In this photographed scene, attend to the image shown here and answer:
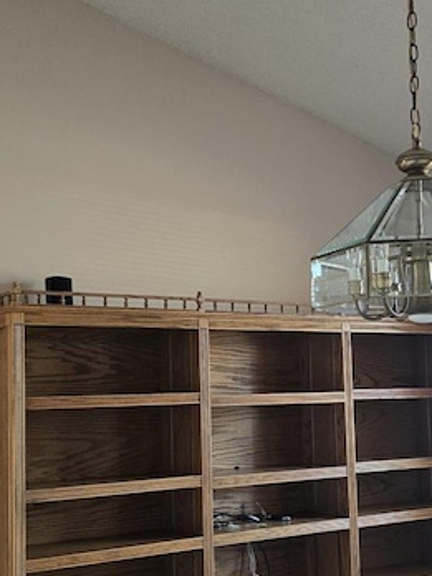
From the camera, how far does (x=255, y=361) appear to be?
357 cm

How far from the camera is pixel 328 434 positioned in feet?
11.2

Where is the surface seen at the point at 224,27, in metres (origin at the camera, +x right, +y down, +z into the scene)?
(0.03, -0.93, 3.28)

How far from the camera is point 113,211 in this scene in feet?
11.0

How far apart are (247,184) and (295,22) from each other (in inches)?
29.2

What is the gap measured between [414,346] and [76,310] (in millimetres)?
1748

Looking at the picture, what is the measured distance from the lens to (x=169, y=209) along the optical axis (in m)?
3.47

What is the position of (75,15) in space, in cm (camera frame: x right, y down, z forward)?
(-50, -97, 334)

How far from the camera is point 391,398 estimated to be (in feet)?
11.4

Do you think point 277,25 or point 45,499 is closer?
point 45,499

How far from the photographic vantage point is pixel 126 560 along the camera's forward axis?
315cm

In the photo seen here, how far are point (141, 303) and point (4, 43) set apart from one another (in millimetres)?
1005

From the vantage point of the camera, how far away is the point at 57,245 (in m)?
3.21

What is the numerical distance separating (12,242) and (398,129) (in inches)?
67.2

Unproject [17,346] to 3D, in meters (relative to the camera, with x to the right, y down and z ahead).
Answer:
(-0.60, 0.18, 2.76)

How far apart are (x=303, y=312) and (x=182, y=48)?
1110mm

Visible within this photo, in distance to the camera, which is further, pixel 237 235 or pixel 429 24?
pixel 237 235

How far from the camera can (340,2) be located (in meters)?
2.95

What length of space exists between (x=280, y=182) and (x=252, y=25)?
0.73 meters

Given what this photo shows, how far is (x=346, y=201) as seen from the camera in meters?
3.93

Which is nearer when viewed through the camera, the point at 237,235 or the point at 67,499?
the point at 67,499
